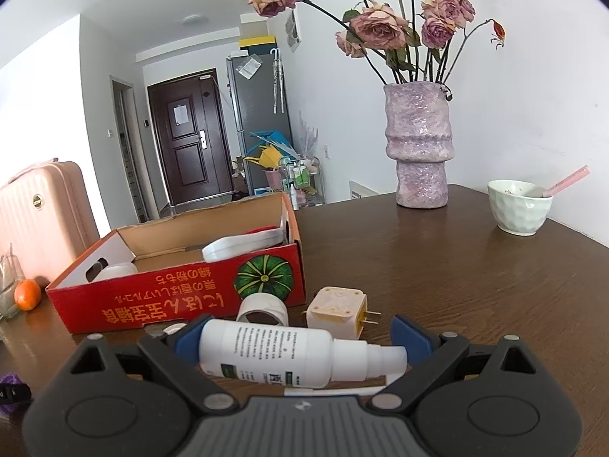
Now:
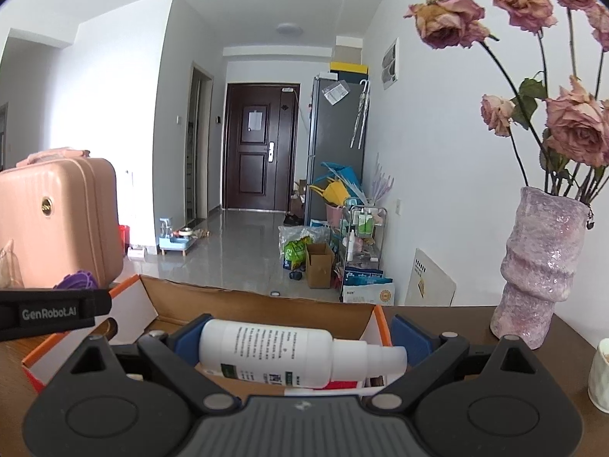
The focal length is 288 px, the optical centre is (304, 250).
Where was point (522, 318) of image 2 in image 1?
[415, 183]
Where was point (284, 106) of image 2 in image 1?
[205, 93]
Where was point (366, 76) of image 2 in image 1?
[274, 45]
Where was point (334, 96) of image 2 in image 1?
[248, 71]
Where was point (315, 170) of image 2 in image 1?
[247, 143]
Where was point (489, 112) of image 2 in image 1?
[342, 43]
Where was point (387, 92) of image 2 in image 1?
[296, 54]
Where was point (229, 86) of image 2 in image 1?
[149, 88]
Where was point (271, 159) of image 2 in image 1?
[204, 146]
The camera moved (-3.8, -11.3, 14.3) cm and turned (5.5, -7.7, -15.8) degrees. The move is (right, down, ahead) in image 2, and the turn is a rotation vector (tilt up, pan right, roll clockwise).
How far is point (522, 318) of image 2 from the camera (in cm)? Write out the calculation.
In image 1: (415, 183)
Lens distortion: too large to triangulate
Depth by eye ≈ 33.4 cm
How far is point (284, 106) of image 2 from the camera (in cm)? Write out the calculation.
In image 1: (205, 93)
Lens distortion: too large to triangulate
Depth by eye ≈ 414.1 cm
